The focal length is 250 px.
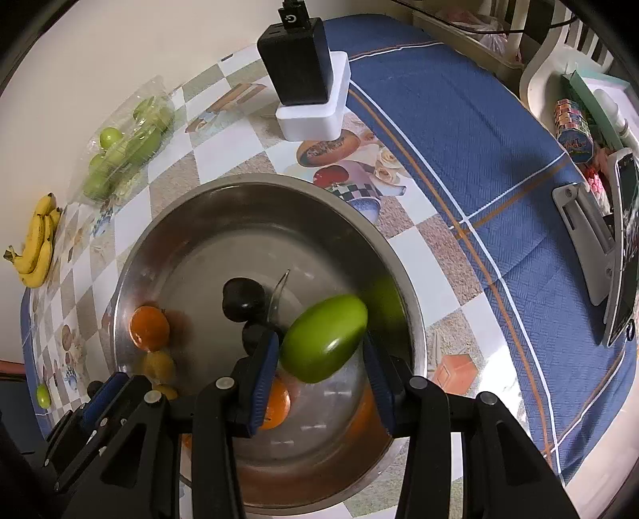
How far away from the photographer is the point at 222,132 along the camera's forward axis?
20.7cm

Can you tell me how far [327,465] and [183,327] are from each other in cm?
14.9

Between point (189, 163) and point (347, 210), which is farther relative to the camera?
point (189, 163)

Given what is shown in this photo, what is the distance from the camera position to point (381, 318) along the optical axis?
135 mm

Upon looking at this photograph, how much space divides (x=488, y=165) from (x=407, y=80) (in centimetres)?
12.5

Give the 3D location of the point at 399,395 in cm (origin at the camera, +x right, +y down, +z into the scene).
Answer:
(2.6, 4.0, 7.0)

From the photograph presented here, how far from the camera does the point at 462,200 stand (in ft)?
0.496

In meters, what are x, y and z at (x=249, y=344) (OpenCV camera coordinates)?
(-0.042, 0.043, 0.140)

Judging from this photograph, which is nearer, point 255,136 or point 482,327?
point 482,327

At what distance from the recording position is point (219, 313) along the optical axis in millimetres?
168

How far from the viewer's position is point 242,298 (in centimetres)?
14.2

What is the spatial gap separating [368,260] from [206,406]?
105 millimetres

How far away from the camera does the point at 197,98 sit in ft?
0.776

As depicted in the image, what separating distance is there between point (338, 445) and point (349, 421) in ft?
0.065

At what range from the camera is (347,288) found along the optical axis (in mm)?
153

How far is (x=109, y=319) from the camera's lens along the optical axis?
192 millimetres

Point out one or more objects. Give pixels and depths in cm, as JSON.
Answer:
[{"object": "blue cloth", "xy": [459, 132], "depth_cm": 16.2}, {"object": "white box", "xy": [315, 116], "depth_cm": 15.6}]
